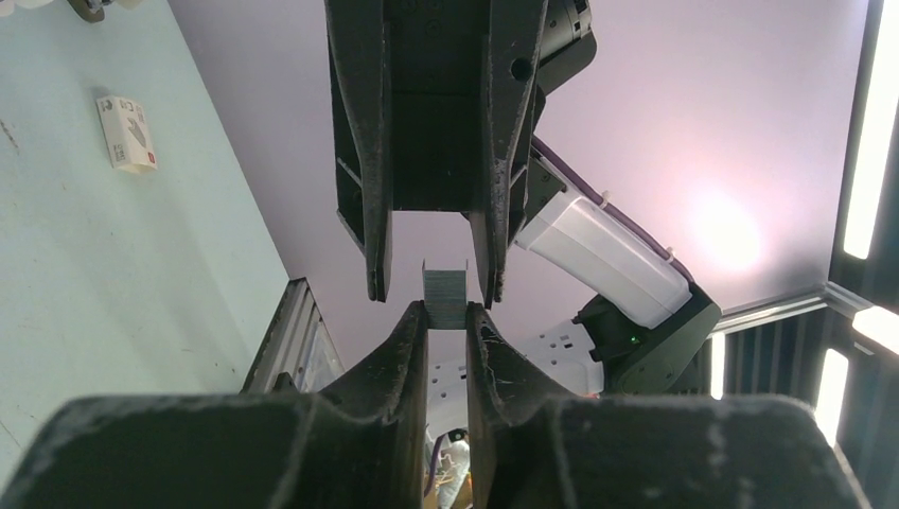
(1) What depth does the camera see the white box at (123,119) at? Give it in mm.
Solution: I'd say 346 mm.
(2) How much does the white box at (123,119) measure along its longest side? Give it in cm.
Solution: I'd guess 5.8 cm.
